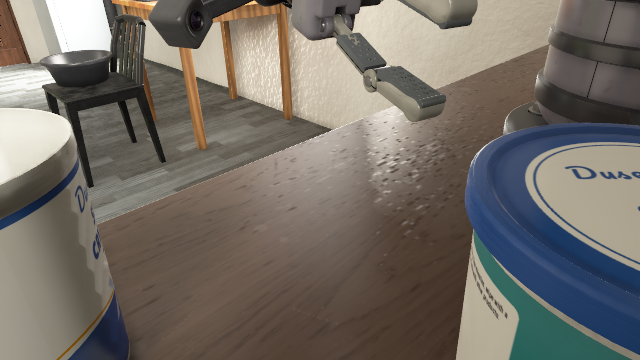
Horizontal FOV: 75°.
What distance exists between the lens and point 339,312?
246mm

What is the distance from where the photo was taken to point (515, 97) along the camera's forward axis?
0.580m

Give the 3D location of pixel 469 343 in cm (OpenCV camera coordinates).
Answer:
(4.9, 5.3, 13.7)

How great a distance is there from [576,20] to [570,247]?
270mm

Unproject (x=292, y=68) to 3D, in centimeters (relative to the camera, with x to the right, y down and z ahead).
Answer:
(-17.4, -70.7, 266.2)

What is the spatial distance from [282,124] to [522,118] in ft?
7.729

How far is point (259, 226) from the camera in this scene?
1.063 ft

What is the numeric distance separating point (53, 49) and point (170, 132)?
251.4 cm

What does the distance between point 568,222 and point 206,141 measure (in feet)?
8.163

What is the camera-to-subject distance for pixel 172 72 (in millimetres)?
3868

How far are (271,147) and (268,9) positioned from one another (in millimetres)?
779

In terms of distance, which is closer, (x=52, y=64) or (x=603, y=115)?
(x=603, y=115)

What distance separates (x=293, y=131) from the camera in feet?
8.456

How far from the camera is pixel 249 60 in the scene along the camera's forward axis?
2969mm

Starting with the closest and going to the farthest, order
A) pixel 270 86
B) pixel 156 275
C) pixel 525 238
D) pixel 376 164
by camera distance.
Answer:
pixel 525 238 < pixel 156 275 < pixel 376 164 < pixel 270 86

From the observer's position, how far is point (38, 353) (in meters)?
0.158

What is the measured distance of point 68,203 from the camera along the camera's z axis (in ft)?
0.523

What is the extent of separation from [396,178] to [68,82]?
2081 millimetres

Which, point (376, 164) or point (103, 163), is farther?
point (103, 163)

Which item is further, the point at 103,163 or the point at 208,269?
the point at 103,163

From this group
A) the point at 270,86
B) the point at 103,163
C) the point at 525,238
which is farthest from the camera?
the point at 270,86

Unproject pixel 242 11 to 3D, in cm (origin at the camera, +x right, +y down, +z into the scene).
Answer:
(-41.7, -90.8, 226.3)

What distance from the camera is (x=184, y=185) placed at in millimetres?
2015
